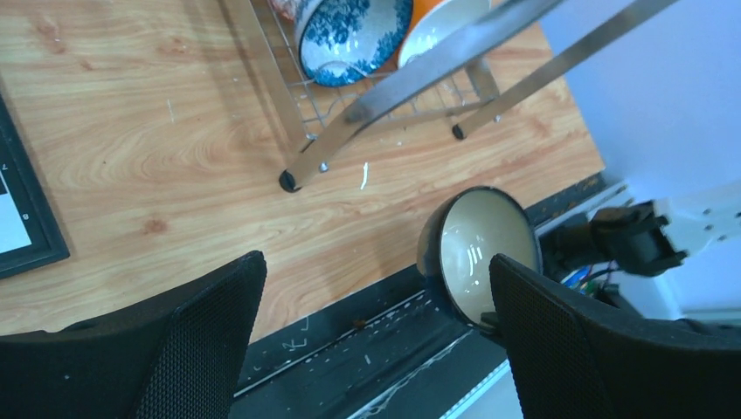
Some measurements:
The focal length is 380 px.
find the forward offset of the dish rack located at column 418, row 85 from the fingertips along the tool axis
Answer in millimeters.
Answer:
Estimated 133 millimeters.
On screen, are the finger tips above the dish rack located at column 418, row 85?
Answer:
No.
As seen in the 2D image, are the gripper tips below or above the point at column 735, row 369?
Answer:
The gripper tips appear above the point at column 735, row 369 in the 2D image.
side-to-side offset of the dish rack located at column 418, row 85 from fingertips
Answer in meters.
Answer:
Probably 0.024 meters right.
